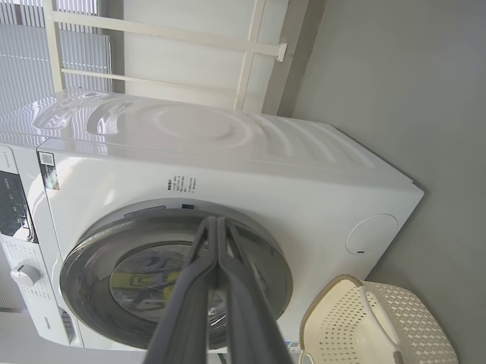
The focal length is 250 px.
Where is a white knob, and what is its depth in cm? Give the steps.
Position in the image: (26, 274)
Endpoints: (17, 265), (35, 284)
Apparent size = √((35 - 17)² + (284 - 265)²) = 26 px
Actual size ≈ 5.1 cm
Depth = focal length × actual size / apparent size = 250 × 5.1 / 26 = 49.0 cm
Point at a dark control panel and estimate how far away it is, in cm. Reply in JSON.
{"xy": [4, 202], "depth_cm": 41.0}
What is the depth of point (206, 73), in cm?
105.9
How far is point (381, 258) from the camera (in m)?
0.528
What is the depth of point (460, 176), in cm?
39.5
